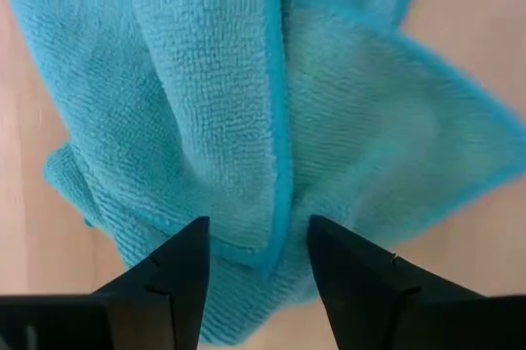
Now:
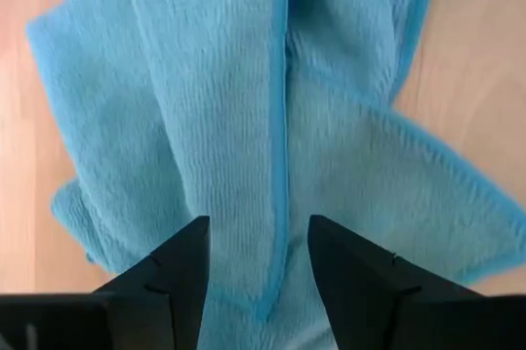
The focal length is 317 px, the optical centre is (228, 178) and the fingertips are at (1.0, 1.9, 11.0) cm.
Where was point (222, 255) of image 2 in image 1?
[223, 207]
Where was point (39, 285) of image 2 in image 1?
[33, 257]
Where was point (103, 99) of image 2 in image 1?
[87, 47]
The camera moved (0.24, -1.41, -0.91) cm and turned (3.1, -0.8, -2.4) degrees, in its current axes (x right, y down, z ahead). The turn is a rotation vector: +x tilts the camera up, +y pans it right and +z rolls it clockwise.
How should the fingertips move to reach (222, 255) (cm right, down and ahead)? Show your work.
In image 1: (223, 207)
Lens distortion: small
With the camera's turn undone = (223, 207) rotated by (-3.1, 0.8, 2.4) degrees = (226, 224)
Disparity in y = 224 − 255 = -31 px
Pixels from centre = 224 − 178 = 46 px
Depth = (focal length × move down − pixels from centre × move ahead) / disparity = (317 × (-1.41) − 46 × (-0.91)) / (-31) = (-446.97 − (-41.86)) / (-31) = -405.11 / (-31) = 13.1 cm
Right of the camera = (x − centre x) × depth / focal length = (222 − 228) × 13.1 / 317 = -0.2 cm
Down from the camera = (y − centre y) × depth / focal length = (255 − 178) × 13.1 / 317 = 3.2 cm
Offset = (right, down, depth) − fingertips = (-0.2, 3.2, 13.1) − (1.0, 1.9, 11.0) = (-1.2, 1.3, 2.1) cm
Is that point where the fingertips would close? no
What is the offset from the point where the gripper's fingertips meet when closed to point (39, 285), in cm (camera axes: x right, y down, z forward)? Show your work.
In image 1: (33, 257)
Lens distortion: small
With the camera's turn undone = (33, 257) rotated by (-3.1, 0.8, 2.4) degrees = (33, 266)
Disparity in y = 266 − 285 = -19 px
Pixels from centre = 266 − 178 = 88 px
Depth = (focal length × move down − pixels from centre × move ahead) / disparity = (317 × (-1.41) − 88 × (-0.91)) / (-19) = (-446.97 − (-80.08)) / (-19) = -366.89 / (-19) = 19.3 cm
Right of the camera = (x − centre x) × depth / focal length = (39 − 228) × 19.3 / 317 = -11.5 cm
Down from the camera = (y − centre y) × depth / focal length = (285 − 178) × 19.3 / 317 = 6.5 cm
Offset = (right, down, depth) − fingertips = (-11.5, 6.5, 19.3) − (1.0, 1.9, 11.0) = (-12.5, 4.6, 8.3) cm
Is that point where the fingertips would close? no
